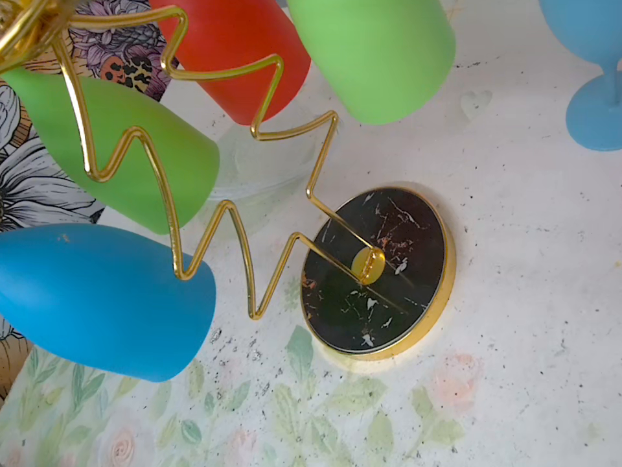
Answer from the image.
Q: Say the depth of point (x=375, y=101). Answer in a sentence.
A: I'd estimate 26.1 cm.
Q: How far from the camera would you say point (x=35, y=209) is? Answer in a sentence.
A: It's 78.9 cm away.
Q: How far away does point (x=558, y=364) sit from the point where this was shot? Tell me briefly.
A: Maybe 27.8 cm.
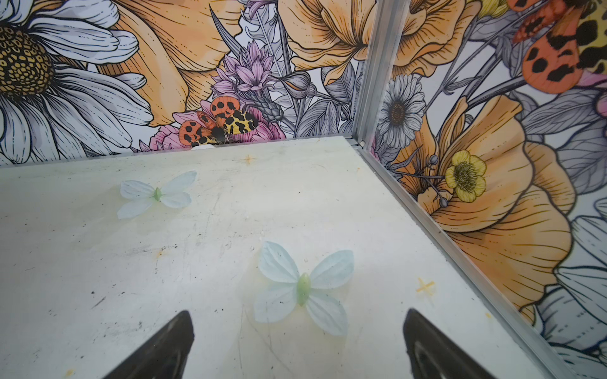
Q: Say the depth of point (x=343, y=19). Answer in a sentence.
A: I'd estimate 36.4 cm.
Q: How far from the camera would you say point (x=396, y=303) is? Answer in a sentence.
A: It's 20.3 cm away.
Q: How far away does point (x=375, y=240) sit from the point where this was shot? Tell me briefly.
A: Maybe 25.6 cm.
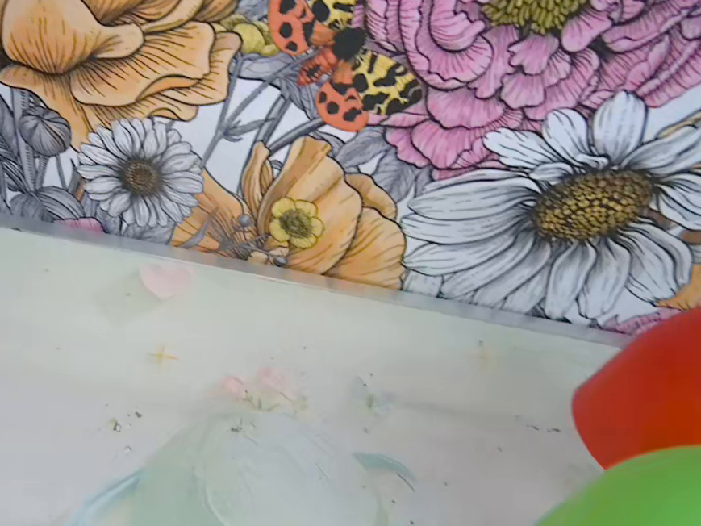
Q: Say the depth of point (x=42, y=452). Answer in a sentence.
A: I'd estimate 35.8 cm.
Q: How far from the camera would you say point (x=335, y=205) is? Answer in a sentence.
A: It's 58.2 cm away.
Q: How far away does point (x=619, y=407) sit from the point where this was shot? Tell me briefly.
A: Maybe 32.3 cm.
